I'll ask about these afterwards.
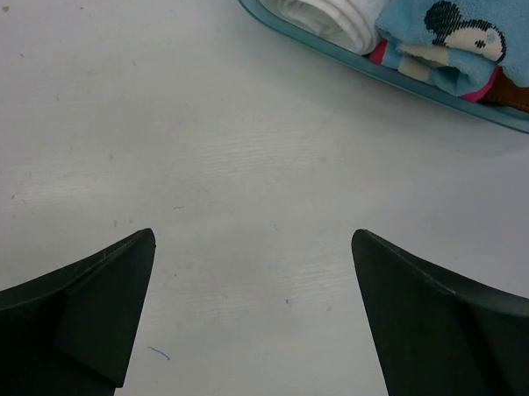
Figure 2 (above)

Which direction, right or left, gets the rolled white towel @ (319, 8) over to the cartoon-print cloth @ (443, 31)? right
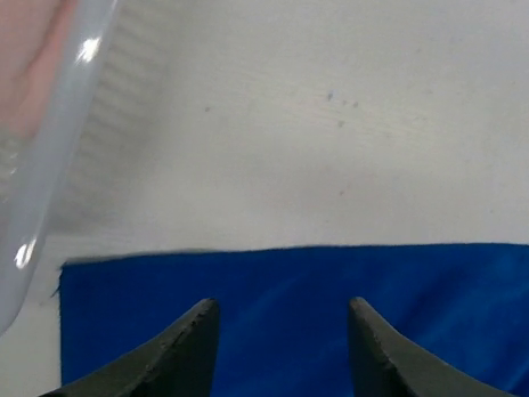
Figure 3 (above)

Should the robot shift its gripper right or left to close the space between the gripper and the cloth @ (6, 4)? left
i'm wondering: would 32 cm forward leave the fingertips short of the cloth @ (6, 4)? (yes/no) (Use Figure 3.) no
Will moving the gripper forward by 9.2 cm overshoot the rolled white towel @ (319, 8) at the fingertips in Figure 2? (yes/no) no
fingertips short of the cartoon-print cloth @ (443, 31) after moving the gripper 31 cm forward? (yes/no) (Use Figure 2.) no
